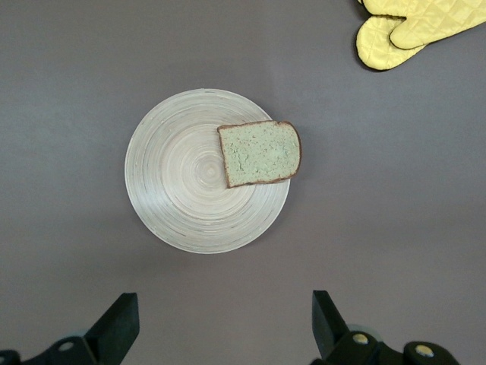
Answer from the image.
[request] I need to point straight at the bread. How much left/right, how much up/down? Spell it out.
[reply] Right: four centimetres and up: nine centimetres
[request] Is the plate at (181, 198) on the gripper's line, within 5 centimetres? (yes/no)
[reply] No
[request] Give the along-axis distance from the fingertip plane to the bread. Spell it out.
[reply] Thirty-six centimetres
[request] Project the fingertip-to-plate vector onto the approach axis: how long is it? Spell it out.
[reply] Forty centimetres
